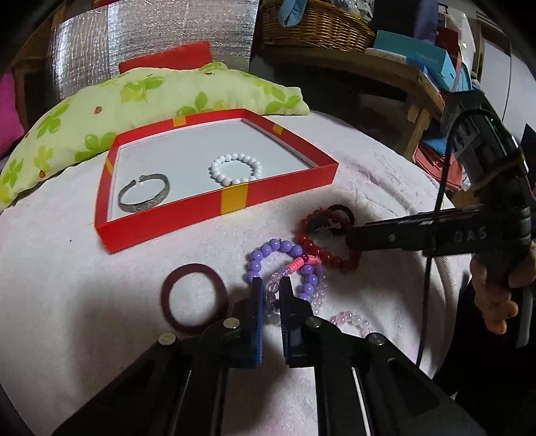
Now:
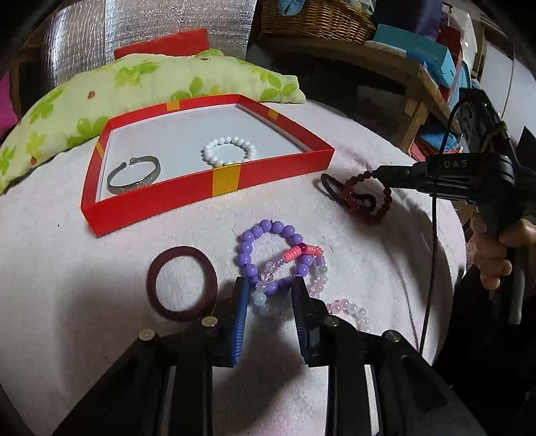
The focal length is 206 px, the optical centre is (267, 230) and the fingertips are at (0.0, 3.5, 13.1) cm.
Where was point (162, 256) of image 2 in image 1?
[174, 273]
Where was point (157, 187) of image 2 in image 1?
[168, 206]
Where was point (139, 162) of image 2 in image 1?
[148, 179]
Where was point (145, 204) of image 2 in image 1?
[157, 222]
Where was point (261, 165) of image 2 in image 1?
[268, 183]
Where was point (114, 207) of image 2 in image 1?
[126, 225]
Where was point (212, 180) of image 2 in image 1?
[220, 199]
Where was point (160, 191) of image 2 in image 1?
[171, 210]
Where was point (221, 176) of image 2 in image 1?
[229, 195]
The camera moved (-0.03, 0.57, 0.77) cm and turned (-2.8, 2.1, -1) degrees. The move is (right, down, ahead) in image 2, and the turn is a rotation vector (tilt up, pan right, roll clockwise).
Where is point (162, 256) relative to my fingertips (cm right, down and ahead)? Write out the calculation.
Same point in image 1: (174, 273)
Lens distortion: too large to triangulate
Depth by eye ≈ 13.2 cm
Right of the camera ≈ -7.5 cm
Down from the camera ≈ 1.8 cm
Offset = (right, down, depth) - fingertips = (-7.5, 1.8, 13.2) - (0.0, 3.5, 13.1) = (-7.5, -1.7, 0.1) cm
Would closing now pinch that exact spot? no
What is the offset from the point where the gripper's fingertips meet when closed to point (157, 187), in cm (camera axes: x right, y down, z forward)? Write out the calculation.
Same point in image 1: (168, 206)
Lens distortion: too large to triangulate
Depth by eye ≈ 13.7 cm
Right of the camera ≈ -8.3 cm
Down from the camera ≈ -3.2 cm
Offset = (right, down, depth) - fingertips = (-8.3, -3.2, 13.7) - (0.0, 3.5, 13.1) = (-8.3, -6.7, 0.6) cm
Would closing now pinch that exact spot? no
